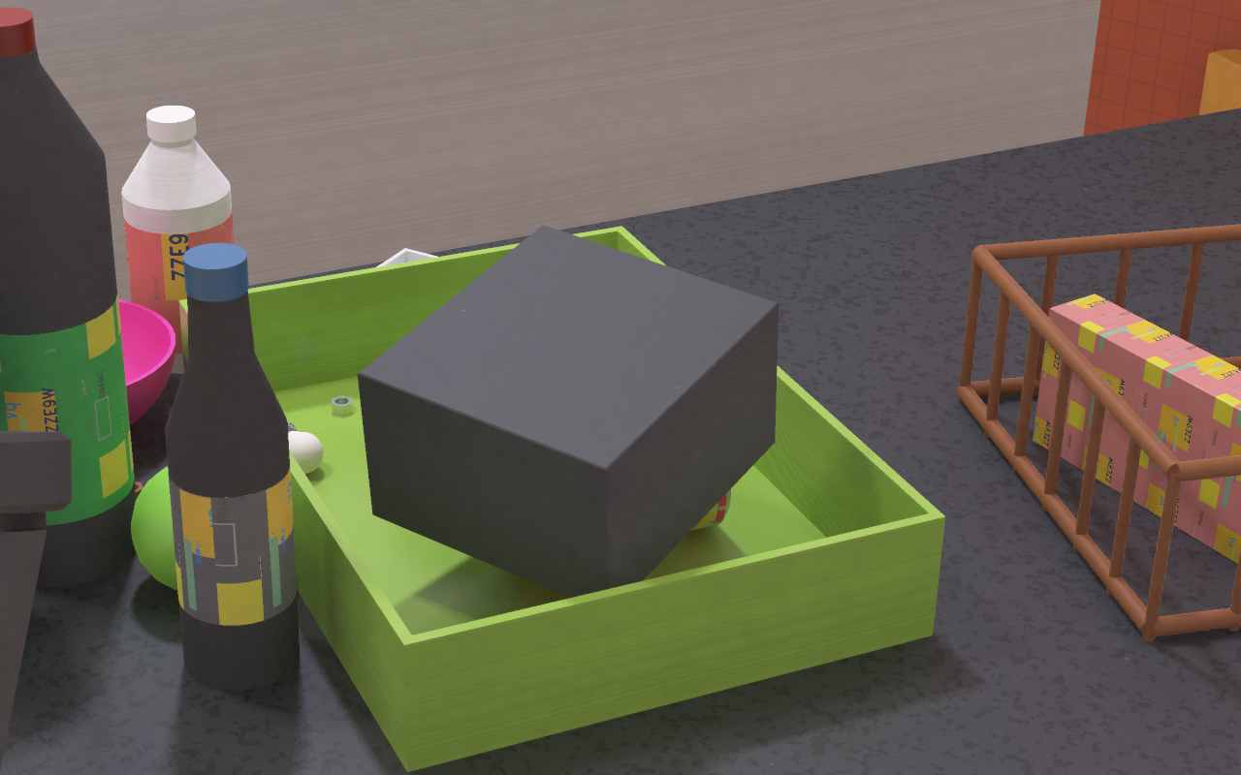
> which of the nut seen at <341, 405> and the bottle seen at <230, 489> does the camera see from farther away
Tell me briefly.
The nut is the more distant one.
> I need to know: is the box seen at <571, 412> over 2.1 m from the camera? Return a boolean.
false
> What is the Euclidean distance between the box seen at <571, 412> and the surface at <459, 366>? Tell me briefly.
approx 0.07 m
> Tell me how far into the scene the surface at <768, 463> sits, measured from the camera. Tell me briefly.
It's 1.34 m away.
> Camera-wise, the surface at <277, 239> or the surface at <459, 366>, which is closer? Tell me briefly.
Going with the surface at <459, 366>.
